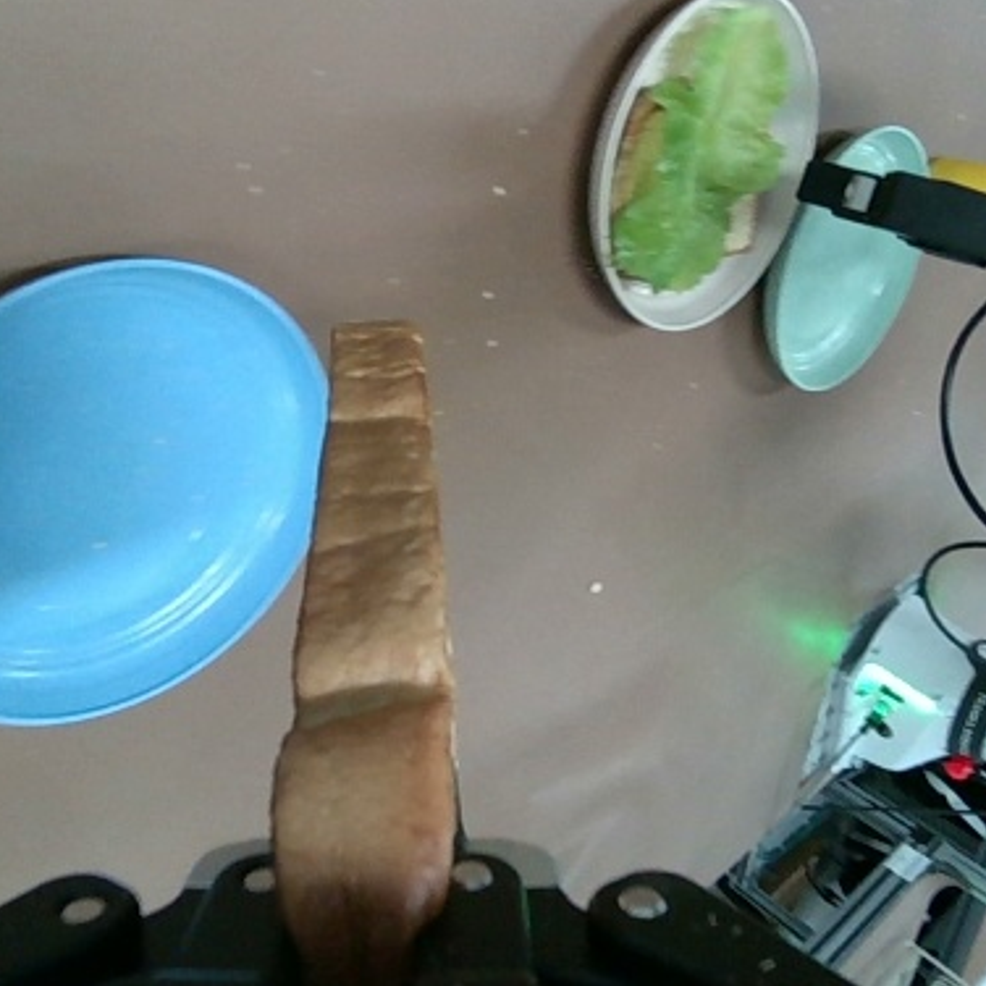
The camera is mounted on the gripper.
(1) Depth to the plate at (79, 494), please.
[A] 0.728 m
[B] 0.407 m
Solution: B
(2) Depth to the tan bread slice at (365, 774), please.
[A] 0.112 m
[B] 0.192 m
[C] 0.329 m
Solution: A
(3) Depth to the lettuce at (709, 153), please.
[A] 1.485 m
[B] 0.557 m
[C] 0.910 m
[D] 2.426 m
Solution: B
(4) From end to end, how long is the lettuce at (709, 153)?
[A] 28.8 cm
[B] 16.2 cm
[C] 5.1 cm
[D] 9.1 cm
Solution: B
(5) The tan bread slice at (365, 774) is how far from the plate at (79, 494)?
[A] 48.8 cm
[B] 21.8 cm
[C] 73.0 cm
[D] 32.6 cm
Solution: D
